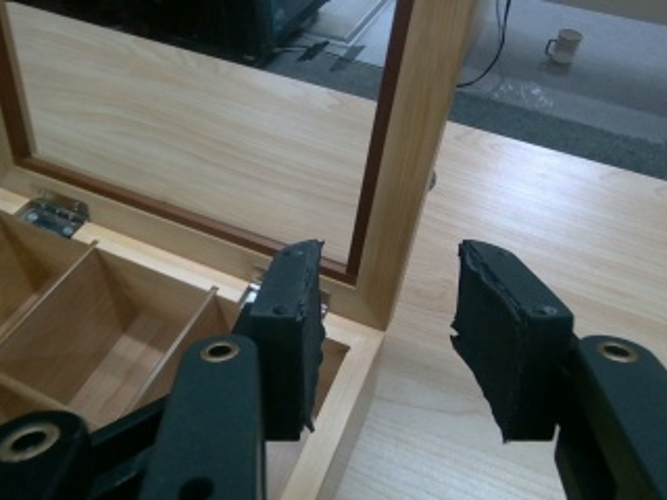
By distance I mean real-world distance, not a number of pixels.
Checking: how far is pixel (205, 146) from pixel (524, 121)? 1354 millimeters.
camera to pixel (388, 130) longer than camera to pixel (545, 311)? Yes.
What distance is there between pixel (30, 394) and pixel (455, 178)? 305 millimeters.
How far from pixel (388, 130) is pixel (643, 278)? 246 millimeters.
